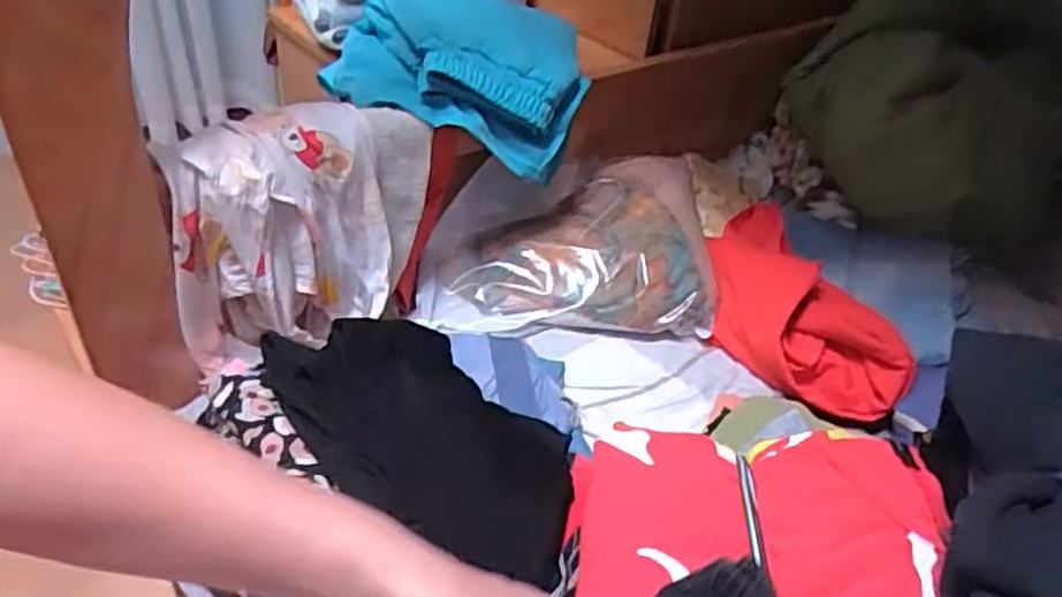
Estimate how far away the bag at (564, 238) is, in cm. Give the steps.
Edges: (421, 268), (712, 276)
Physical size ≈ 35.9 cm
Size in the image = √((712 − 421)² + (276 − 268)²) = 291 px
Focal length ≈ 740 px
Distance = focal length × physical size / size in the image = 740 × 35.9 / 291 = 91.3 cm
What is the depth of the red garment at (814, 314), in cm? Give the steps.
Edges: (712, 237), (885, 418)
Physical size ≈ 29.4 cm
Size in the image = √((885 − 712)² + (418 − 237)²) = 250 px
Distance = focal length × physical size / size in the image = 740 × 29.4 / 250 = 87.0 cm
